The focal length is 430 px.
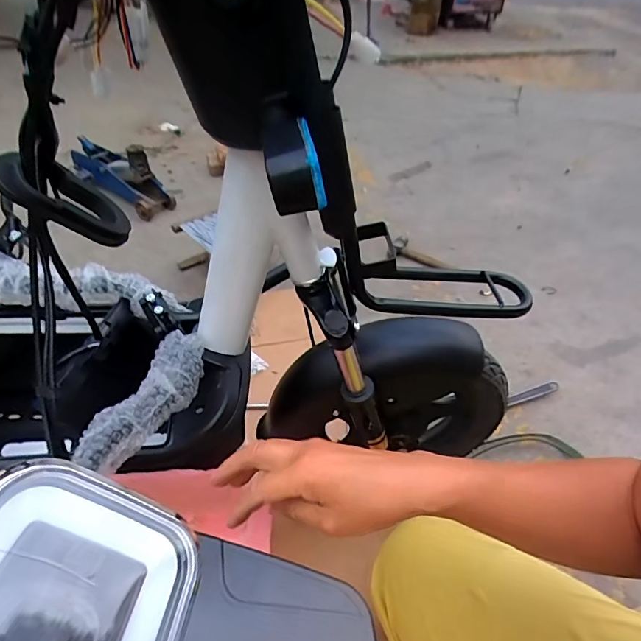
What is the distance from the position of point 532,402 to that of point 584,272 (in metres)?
0.57

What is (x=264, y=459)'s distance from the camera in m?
0.35

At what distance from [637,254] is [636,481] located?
4.476 ft

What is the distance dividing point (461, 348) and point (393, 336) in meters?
0.10

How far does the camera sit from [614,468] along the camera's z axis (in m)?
0.36

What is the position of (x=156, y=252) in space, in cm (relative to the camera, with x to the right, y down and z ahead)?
(-46.9, -19.5, 124.4)

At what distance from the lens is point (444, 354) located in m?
0.57

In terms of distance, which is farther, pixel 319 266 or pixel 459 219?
pixel 459 219

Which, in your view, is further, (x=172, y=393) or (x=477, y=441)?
(x=477, y=441)

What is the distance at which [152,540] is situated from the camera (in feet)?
0.71

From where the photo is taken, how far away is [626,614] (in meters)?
0.44

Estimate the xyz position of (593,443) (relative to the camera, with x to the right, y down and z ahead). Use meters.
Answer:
(0.572, 0.258, 0.908)

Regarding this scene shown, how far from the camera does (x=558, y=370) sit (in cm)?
104.7

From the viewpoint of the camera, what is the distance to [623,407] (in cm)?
97.7

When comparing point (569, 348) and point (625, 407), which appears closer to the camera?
point (625, 407)

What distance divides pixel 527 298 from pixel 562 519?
26.4 cm

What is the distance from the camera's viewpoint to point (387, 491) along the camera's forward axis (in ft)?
1.04

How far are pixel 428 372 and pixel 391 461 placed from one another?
0.824ft

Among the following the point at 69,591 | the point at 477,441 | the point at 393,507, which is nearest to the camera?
the point at 69,591

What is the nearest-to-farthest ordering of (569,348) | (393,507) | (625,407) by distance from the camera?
1. (393,507)
2. (625,407)
3. (569,348)

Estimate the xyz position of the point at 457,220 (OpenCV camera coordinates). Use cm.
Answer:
(46.4, -33.8, 145.7)

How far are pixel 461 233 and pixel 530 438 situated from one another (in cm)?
75.3

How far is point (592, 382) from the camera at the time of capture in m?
1.01
